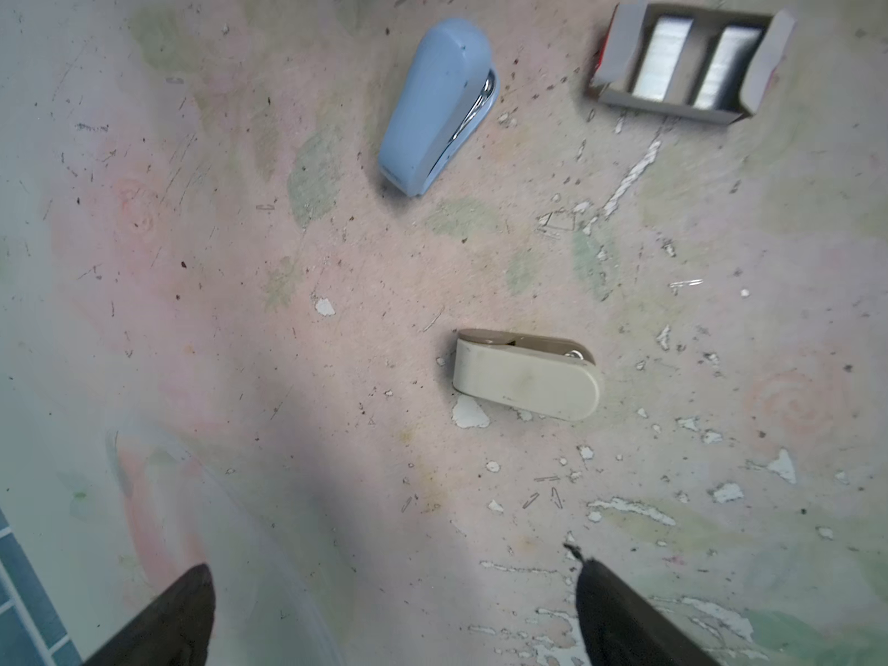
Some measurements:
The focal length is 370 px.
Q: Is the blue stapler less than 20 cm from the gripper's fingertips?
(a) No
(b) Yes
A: (b)
